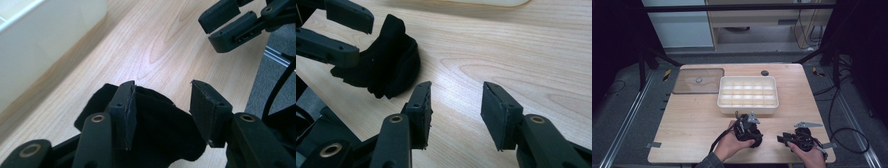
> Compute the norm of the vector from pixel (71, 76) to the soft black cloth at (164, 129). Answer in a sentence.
That's roughly 0.124 metres.
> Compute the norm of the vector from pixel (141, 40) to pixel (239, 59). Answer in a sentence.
That's roughly 0.143 metres.
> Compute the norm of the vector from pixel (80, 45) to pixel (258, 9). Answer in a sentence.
That's roughly 0.296 metres.
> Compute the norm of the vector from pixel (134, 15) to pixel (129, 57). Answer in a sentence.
That's roughly 0.072 metres.
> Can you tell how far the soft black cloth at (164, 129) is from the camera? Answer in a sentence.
That's 0.146 metres.
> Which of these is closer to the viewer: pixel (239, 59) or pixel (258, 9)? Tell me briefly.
Should be pixel (239, 59).
